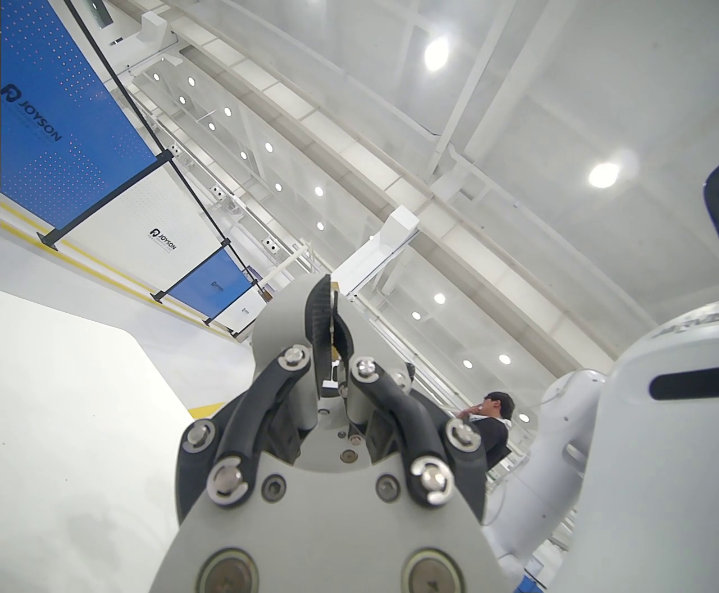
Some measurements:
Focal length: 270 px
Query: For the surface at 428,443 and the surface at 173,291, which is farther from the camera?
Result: The surface at 173,291
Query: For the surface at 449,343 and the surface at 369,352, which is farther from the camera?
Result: The surface at 449,343
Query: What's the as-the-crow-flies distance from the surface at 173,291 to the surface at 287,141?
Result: 16.5 feet
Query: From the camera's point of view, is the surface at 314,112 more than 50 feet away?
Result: No
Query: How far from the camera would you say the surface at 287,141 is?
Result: 21.3 feet
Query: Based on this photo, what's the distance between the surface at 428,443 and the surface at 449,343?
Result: 25.1 feet
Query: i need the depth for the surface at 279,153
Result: 22.5 feet
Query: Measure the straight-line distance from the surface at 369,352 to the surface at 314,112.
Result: 25.4 feet
